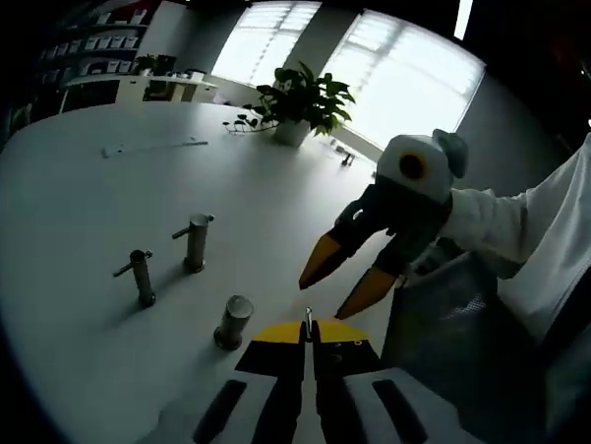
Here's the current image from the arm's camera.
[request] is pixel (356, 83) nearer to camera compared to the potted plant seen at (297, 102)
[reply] Nope
